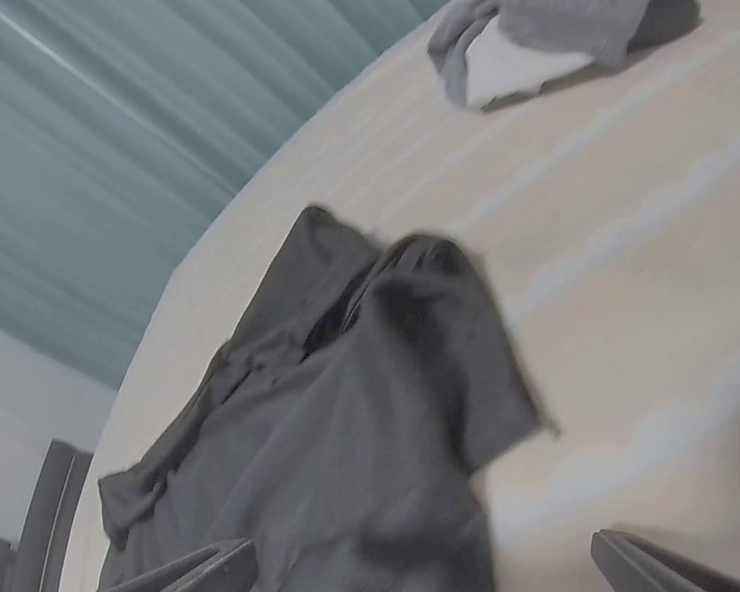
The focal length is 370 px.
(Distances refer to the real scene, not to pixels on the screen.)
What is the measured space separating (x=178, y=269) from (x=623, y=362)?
140.8 centimetres

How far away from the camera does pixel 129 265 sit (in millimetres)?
1682

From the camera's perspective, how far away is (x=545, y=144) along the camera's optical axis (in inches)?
7.86

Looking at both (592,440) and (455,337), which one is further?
(455,337)

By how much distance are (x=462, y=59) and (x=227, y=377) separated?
1.101ft

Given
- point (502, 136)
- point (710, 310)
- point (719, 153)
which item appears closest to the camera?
point (710, 310)

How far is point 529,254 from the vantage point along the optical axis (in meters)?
0.159

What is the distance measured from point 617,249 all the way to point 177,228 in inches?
70.46

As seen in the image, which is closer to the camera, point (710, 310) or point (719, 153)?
point (710, 310)

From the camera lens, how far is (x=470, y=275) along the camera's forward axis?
0.163 m

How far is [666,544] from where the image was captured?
0.208ft

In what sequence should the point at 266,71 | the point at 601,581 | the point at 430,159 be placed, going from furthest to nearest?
the point at 266,71 → the point at 430,159 → the point at 601,581

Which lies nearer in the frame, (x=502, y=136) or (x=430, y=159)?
(x=502, y=136)

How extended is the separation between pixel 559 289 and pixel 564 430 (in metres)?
0.059

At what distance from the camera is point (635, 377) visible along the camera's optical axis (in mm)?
97

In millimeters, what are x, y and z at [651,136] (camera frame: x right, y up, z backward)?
(133, 84, -146)

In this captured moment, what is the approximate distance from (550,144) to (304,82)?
136.3 cm

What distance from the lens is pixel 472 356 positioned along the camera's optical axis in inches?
5.60

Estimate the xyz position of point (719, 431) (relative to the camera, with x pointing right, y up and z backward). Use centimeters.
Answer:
(9.5, -3.4, -7.0)

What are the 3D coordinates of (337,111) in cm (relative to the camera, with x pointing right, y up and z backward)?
(-7.5, 40.2, -78.4)

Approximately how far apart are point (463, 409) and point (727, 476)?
0.091 meters

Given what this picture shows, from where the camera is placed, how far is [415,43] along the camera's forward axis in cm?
72.1

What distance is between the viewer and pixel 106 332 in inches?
75.63
